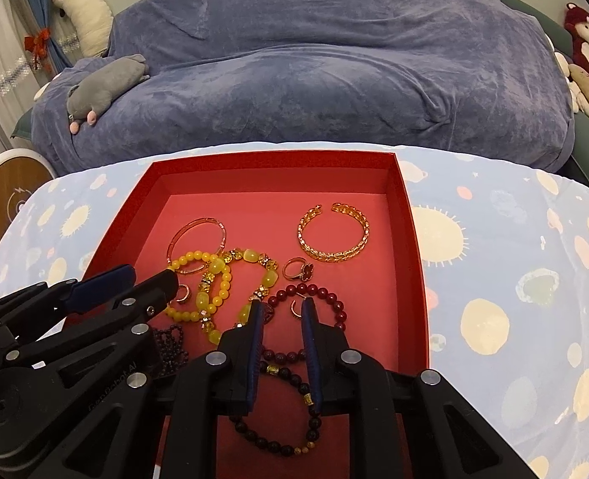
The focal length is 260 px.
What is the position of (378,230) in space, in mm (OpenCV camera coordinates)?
(71, -8, 214)

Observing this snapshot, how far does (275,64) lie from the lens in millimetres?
667

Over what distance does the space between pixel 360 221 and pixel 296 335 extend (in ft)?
0.36

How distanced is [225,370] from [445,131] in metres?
0.79

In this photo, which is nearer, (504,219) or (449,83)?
(504,219)

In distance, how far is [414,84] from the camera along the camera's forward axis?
1.876 feet

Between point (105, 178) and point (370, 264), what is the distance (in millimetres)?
410

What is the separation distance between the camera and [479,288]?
17.0cm

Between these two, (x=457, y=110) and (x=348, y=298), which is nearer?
(x=348, y=298)

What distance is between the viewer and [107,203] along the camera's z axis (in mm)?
294

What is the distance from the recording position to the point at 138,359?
68 millimetres

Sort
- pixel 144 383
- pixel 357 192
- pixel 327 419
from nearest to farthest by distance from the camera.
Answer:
pixel 144 383
pixel 327 419
pixel 357 192

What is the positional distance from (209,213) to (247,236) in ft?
0.18

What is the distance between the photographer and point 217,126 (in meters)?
0.69

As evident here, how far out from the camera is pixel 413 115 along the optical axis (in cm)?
61.0

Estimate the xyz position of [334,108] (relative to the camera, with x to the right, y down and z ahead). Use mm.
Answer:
(110, -348, 629)

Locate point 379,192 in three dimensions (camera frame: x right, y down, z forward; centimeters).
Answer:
(8.1, -4.5, 23.8)

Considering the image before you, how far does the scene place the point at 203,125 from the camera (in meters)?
0.69

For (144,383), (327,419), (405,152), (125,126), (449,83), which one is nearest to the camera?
(144,383)

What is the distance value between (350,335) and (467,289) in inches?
4.04

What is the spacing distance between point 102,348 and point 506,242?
0.30 m

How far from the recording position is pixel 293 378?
14.6 centimetres

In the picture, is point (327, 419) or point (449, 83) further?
point (449, 83)
